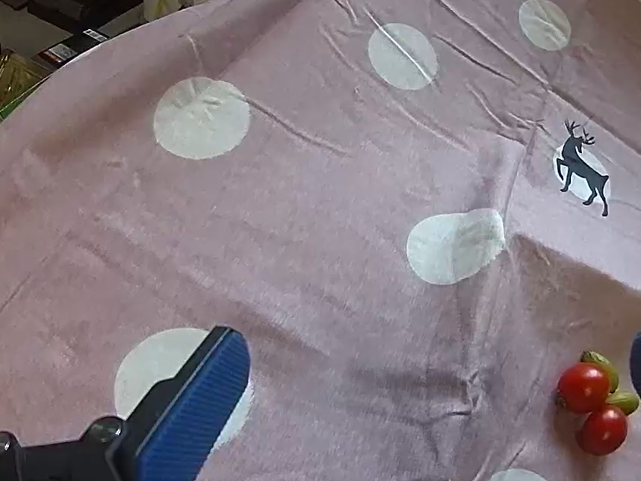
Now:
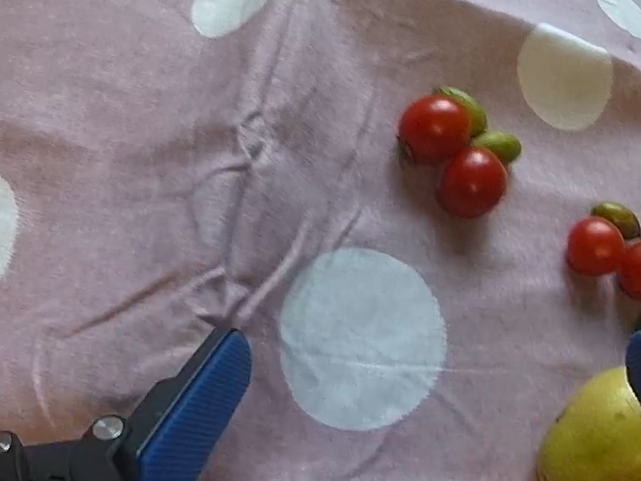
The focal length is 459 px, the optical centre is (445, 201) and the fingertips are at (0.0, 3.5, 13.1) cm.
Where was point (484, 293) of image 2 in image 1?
out of view
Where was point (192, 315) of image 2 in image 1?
out of view
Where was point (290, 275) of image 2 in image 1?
out of view
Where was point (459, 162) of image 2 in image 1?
[598, 416]
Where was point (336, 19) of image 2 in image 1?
[525, 289]
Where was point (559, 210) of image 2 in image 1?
out of view
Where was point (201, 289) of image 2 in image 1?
out of view
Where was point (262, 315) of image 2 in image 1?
out of view
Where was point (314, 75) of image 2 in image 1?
[510, 340]
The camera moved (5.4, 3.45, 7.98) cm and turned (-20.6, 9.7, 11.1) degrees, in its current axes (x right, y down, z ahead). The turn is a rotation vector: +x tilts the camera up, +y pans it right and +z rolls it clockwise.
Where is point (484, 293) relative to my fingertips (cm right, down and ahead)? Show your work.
Same point in image 1: out of view, so can't triangulate
Depth ≈ 19.2 cm
Right of the camera = (x - centre x) × depth / focal length = (484 - 445) × 19.2 / 459 = 1.6 cm
Down from the camera = (y - centre y) × depth / focal length = (293 - 201) × 19.2 / 459 = 3.8 cm
Offset = (right, down, depth) - fingertips = (1.6, 3.8, 19.2) - (0.0, 3.5, 13.1) = (1.6, 0.3, 6.1) cm
Between the fingers? no
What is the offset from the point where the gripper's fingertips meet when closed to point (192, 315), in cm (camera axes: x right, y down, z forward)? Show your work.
Same point in image 1: out of view, so can't triangulate
Depth ≈ 11.3 cm
Right of the camera ≈ -7.2 cm
Down from the camera ≈ 3.2 cm
Offset = (right, down, depth) - fingertips = (-7.2, 3.2, 11.3) - (0.0, 3.5, 13.1) = (-7.2, -0.3, -1.8) cm
Between the fingers? no
